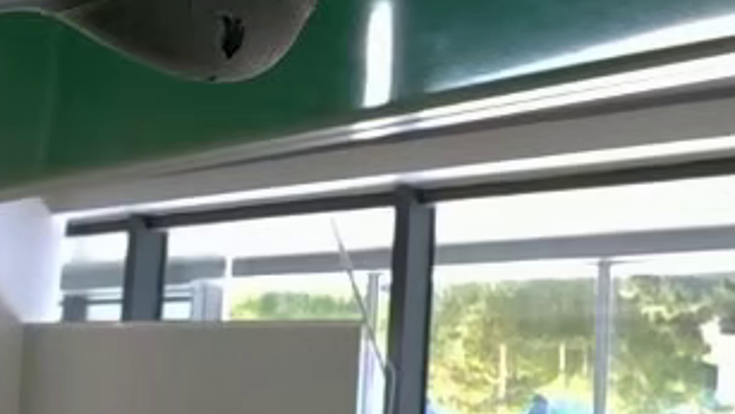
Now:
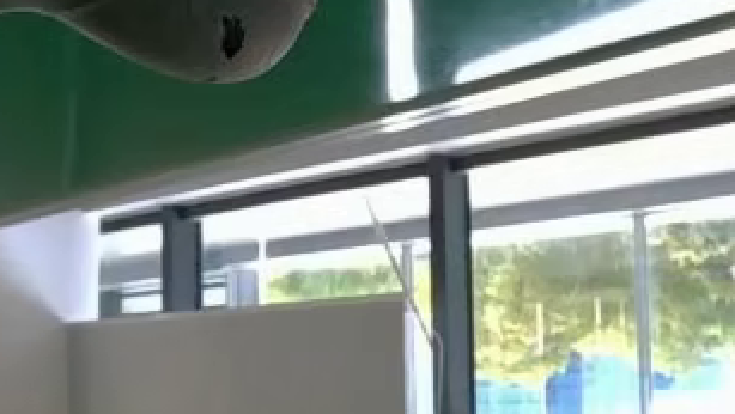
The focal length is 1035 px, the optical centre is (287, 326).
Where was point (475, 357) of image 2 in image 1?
[431, 391]
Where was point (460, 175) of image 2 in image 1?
[427, 209]
